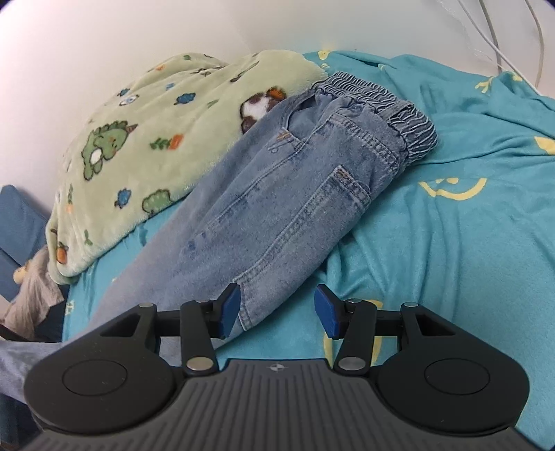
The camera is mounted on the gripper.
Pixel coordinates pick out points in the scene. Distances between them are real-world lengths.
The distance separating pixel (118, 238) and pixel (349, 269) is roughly 48.5 centimeters.
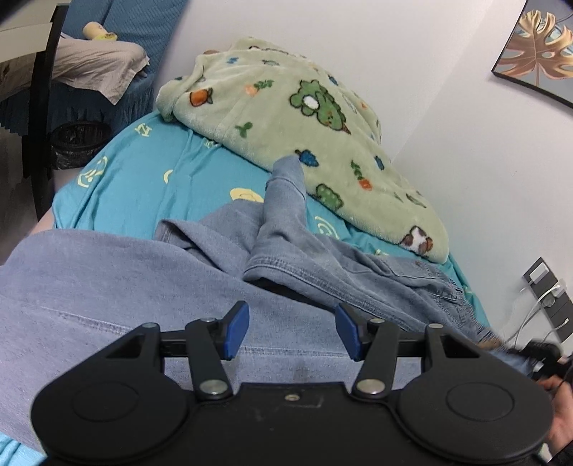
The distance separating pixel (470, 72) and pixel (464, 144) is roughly 40.4 centimeters.
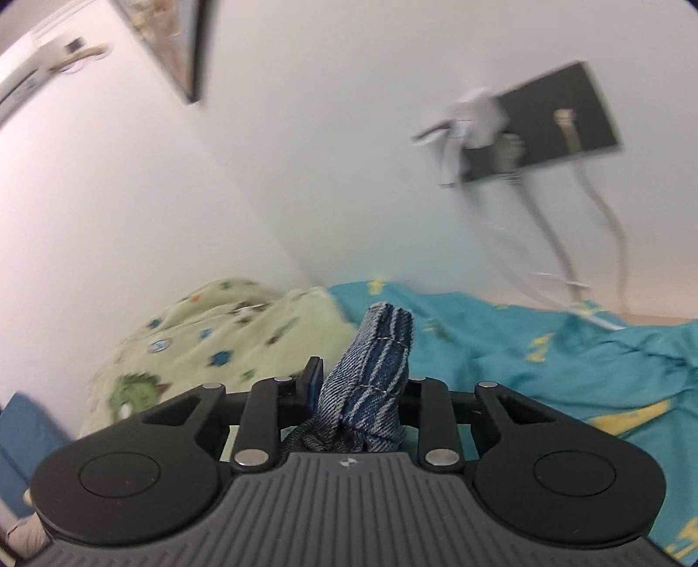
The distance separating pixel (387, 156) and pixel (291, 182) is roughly 36.2 centimeters.
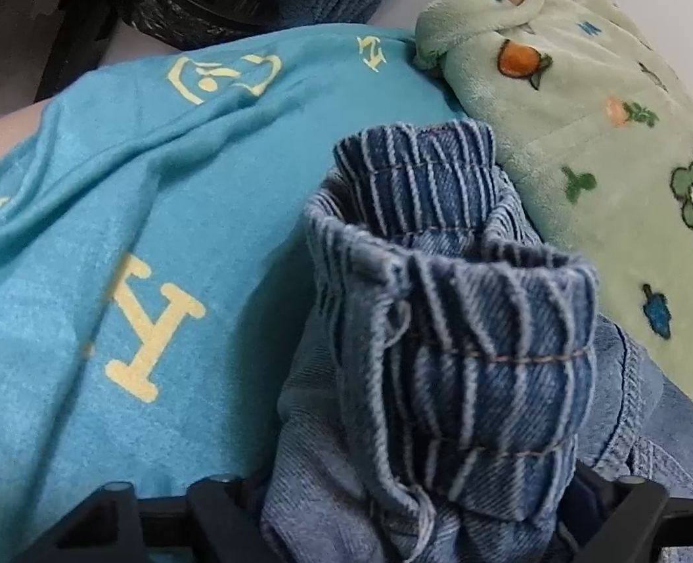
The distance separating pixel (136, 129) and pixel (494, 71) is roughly 34.6 centimeters.
